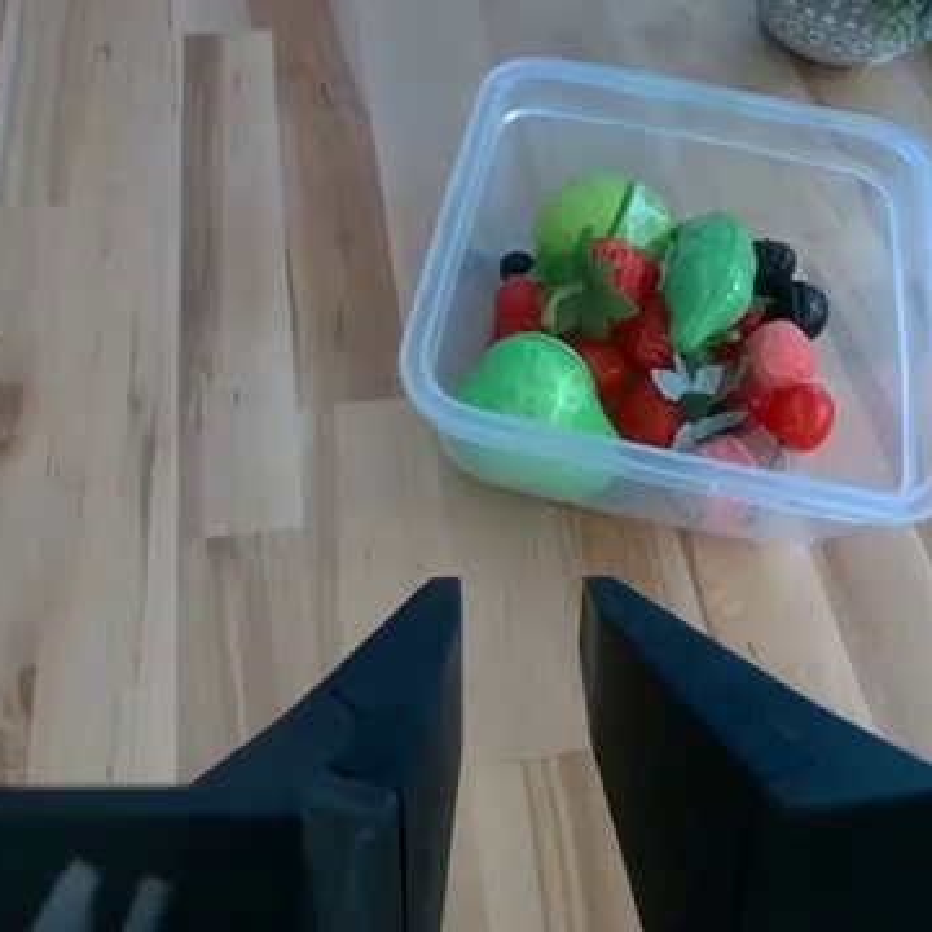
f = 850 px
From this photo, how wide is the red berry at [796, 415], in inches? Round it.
1 inch

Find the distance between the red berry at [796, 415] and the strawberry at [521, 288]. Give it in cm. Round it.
11 centimeters

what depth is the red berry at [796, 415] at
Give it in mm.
305 millimeters

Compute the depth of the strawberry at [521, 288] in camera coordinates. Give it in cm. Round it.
32 centimeters

